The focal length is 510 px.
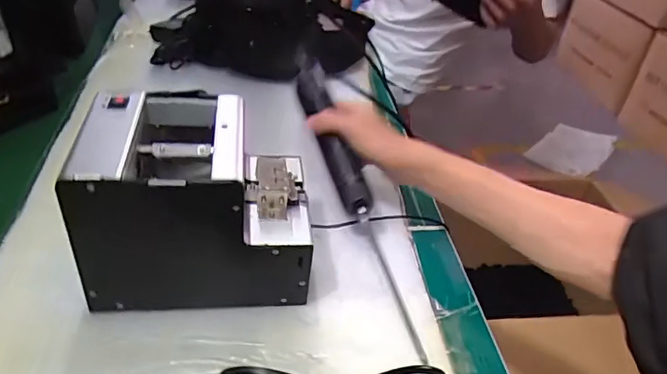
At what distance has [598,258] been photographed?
1.365ft

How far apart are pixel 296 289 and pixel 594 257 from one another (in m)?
0.249

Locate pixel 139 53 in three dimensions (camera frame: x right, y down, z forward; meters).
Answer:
(-0.314, -0.216, 0.820)

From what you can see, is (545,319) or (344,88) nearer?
(344,88)

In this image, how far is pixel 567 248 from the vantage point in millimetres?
428

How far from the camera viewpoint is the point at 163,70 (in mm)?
783

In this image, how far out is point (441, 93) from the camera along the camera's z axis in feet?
8.024

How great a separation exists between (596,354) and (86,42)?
3.412 feet

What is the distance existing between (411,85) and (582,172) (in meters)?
1.049

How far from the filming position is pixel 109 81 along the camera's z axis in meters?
0.719

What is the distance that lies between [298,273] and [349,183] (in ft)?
0.363

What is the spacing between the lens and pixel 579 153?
6.574 feet

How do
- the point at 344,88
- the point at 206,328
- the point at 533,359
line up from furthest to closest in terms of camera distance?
the point at 533,359, the point at 344,88, the point at 206,328

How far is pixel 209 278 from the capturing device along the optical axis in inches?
16.27

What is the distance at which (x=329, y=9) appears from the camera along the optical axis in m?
0.794

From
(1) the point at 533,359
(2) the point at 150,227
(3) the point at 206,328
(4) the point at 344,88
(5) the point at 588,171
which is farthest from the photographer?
(5) the point at 588,171

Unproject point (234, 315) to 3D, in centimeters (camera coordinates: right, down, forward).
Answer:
(-8.4, 11.0, 43.3)

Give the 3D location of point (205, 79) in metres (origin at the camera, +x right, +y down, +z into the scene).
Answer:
(-0.194, -0.163, 0.773)

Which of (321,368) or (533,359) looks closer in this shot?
(321,368)

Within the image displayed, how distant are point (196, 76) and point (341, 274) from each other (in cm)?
44.4

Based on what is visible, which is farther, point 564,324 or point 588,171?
point 588,171

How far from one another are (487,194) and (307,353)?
0.697 feet

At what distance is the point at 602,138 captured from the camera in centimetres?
206.8
